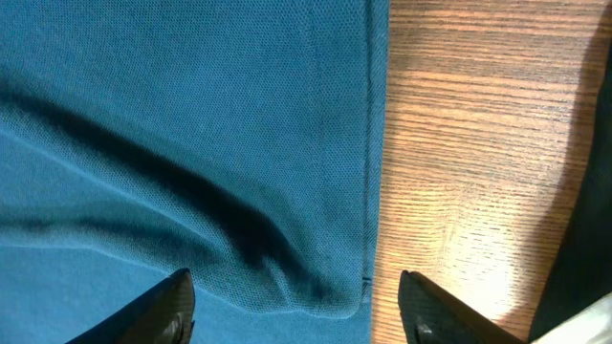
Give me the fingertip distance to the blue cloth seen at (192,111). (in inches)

3.6

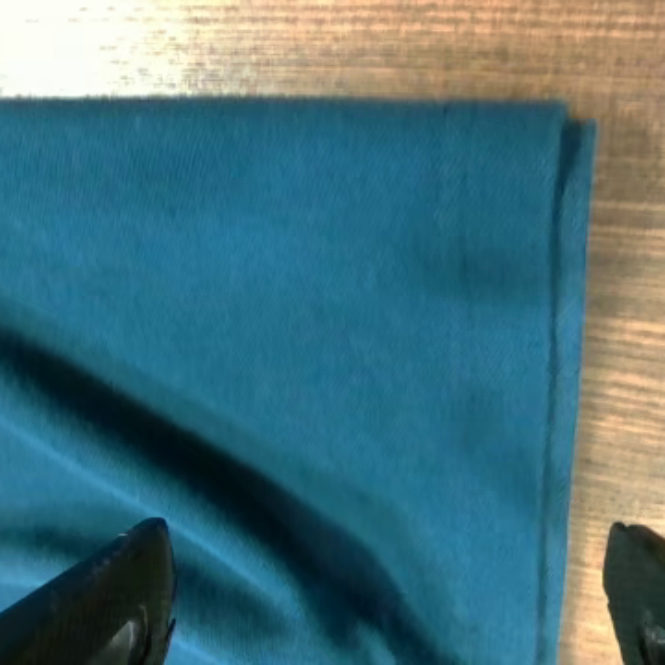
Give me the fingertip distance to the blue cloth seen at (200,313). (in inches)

3.6

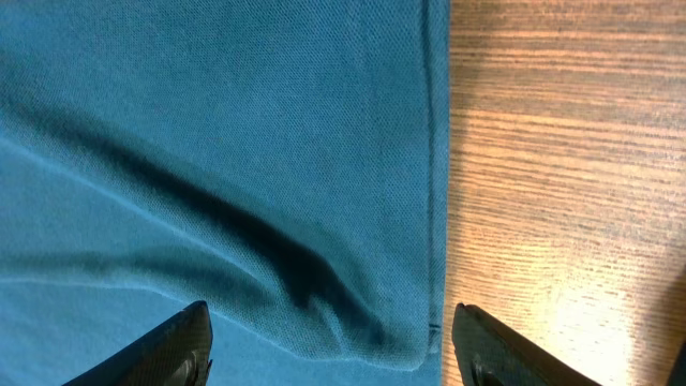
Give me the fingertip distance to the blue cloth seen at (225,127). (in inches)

3.6

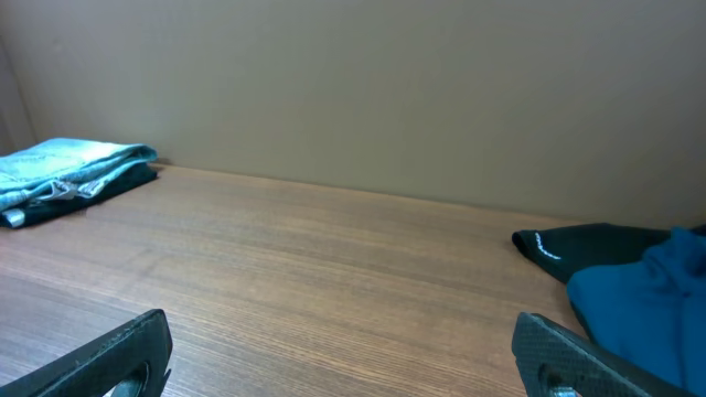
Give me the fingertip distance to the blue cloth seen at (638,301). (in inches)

16.1

